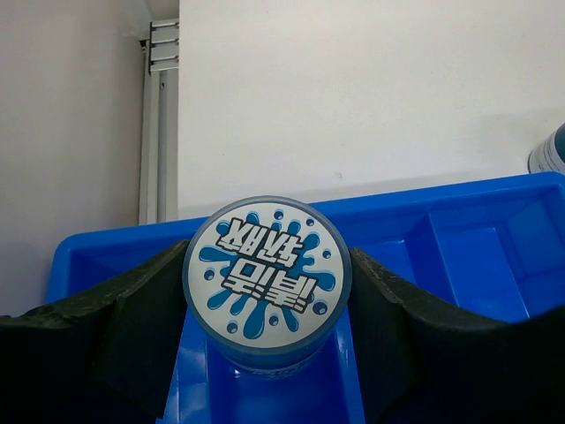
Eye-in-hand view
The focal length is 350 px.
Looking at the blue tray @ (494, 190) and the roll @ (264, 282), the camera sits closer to the roll.
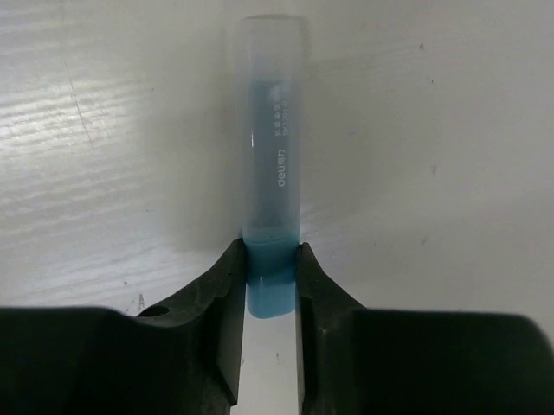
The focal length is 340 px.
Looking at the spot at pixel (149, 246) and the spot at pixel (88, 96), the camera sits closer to the spot at pixel (88, 96).
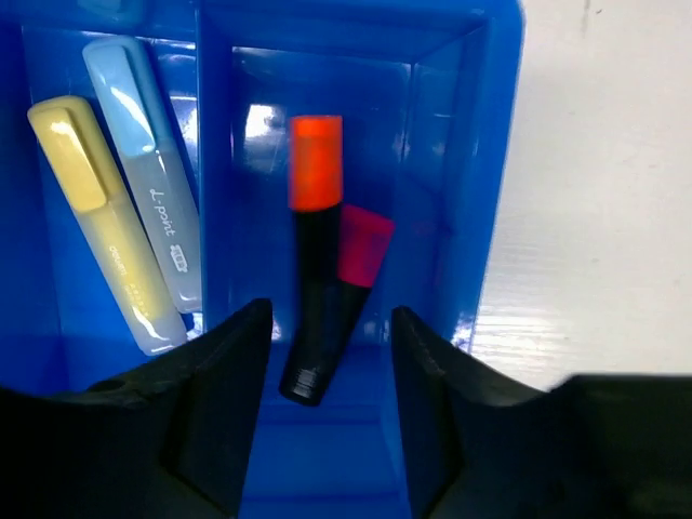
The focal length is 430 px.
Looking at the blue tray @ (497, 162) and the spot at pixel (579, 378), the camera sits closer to the spot at pixel (579, 378).
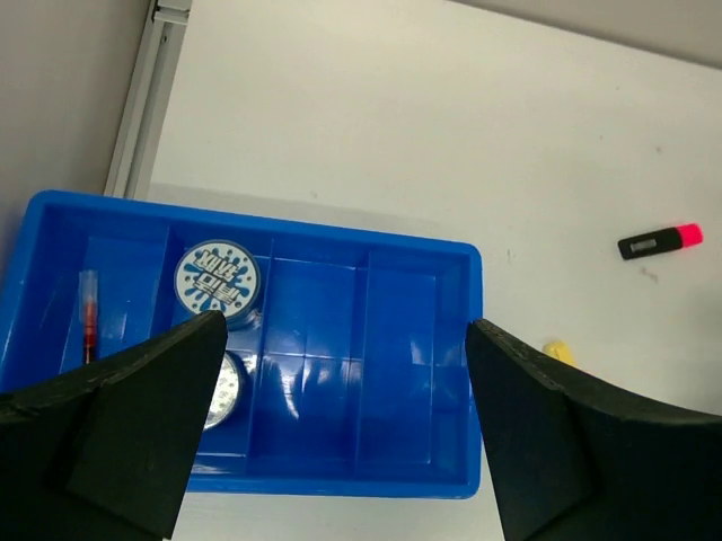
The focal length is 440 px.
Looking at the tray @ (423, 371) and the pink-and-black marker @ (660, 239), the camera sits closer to the tray.
